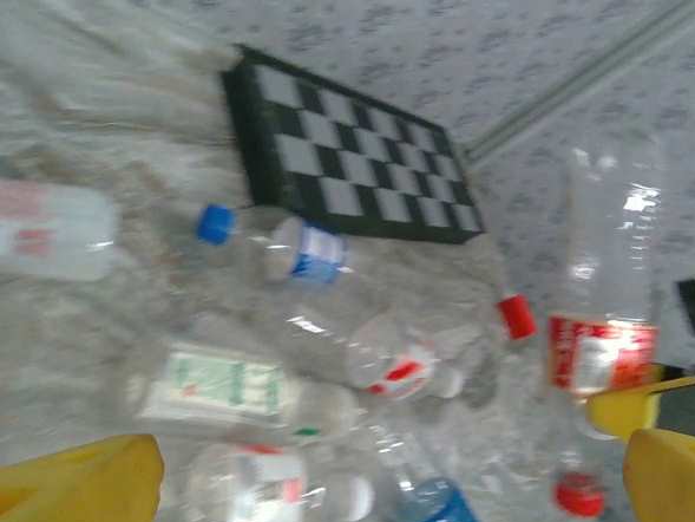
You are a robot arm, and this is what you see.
Q1. From the camera's perspective, should a hand pushing the blue label at column 321, row 247 sideways away from the gripper start on its left or right side?
A1. Right.

Q2. To reach the blue label at column 321, row 247 starting at the blue-capped bottle at column 428, row 513, which would be the wrong way to move in the image, right or left?
A2. Right.

